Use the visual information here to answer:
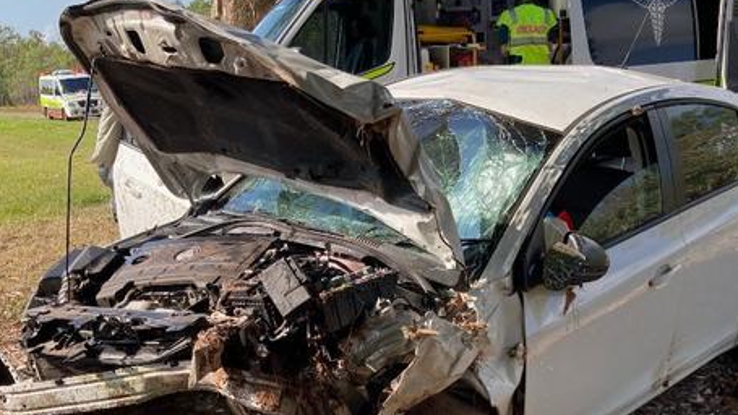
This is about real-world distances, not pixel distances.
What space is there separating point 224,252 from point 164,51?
0.79 meters

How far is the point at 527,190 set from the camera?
314 cm

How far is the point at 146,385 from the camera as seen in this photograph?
98.0 inches

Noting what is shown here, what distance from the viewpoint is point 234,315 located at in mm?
2573

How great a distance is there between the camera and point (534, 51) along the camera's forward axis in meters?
8.69

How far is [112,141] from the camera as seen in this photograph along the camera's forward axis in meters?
5.68

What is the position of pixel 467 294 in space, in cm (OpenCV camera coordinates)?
(33, 29, 276)

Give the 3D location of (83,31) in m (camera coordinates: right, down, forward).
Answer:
(-1.18, -0.73, 3.43)

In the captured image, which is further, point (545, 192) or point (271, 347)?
point (545, 192)

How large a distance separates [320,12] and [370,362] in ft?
18.8

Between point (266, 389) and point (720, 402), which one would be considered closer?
point (266, 389)

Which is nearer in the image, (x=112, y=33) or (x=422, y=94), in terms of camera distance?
(x=112, y=33)

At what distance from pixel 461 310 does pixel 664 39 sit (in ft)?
24.1

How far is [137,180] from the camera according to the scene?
5.37m

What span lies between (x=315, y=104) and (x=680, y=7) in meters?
7.43

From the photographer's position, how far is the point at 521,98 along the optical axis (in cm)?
366

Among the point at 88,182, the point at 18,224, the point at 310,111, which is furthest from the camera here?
the point at 88,182

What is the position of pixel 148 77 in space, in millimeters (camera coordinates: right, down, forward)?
(-935, -553, 3517)

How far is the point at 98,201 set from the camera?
41.4 ft

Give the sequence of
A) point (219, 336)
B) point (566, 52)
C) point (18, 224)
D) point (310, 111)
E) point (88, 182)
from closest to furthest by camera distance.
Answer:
point (219, 336), point (310, 111), point (566, 52), point (18, 224), point (88, 182)

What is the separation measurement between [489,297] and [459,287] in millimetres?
125

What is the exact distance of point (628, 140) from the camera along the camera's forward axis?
11.8ft

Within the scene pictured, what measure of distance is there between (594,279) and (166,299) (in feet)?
5.04
